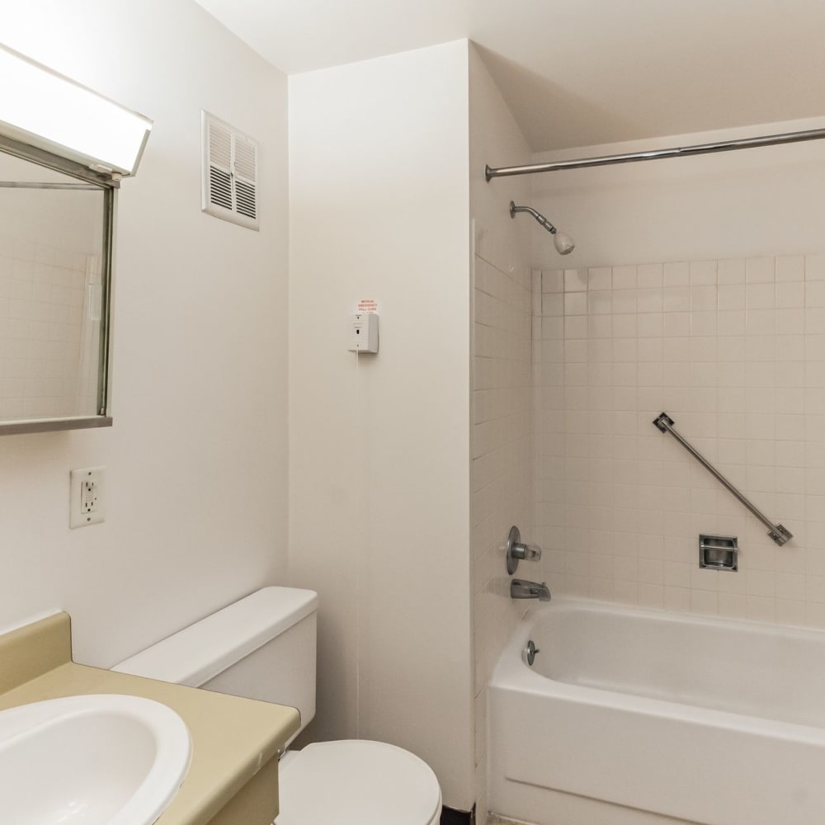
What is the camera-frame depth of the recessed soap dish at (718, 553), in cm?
246.5
